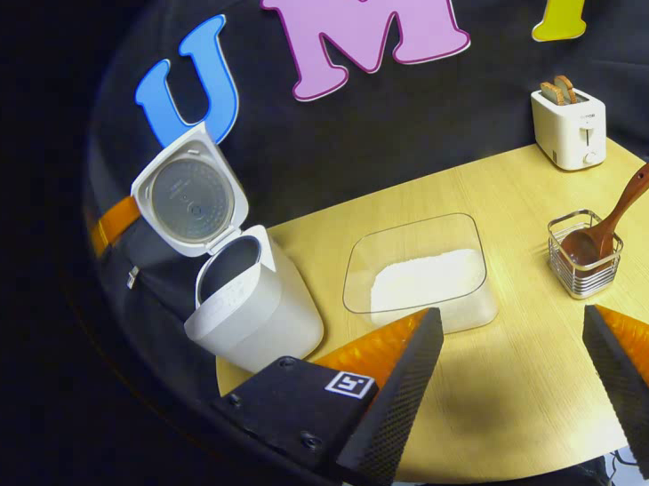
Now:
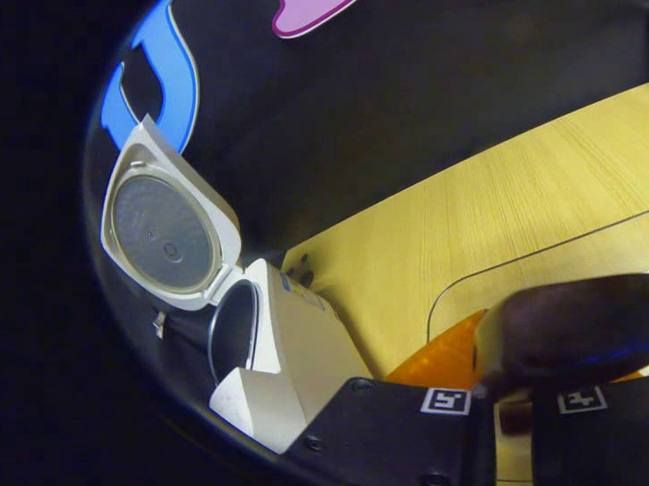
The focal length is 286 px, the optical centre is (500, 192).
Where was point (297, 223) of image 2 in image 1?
[277, 210]
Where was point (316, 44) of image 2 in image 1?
[318, 111]
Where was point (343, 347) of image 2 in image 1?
[301, 279]
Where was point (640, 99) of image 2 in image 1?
[509, 159]
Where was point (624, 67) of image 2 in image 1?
[508, 134]
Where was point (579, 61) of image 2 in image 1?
[467, 134]
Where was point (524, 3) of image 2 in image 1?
[435, 100]
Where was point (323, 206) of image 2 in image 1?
[293, 204]
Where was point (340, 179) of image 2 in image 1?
[311, 188]
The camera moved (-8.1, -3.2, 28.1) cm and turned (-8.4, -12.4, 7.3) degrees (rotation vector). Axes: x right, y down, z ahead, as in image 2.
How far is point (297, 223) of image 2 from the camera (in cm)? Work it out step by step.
Match in image 1: (277, 210)
Lens distortion: too large to triangulate
Depth ≈ 47.3 cm
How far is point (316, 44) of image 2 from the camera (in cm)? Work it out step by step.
Match in image 1: (318, 111)
Lens distortion: too large to triangulate
Depth ≈ 22.2 cm
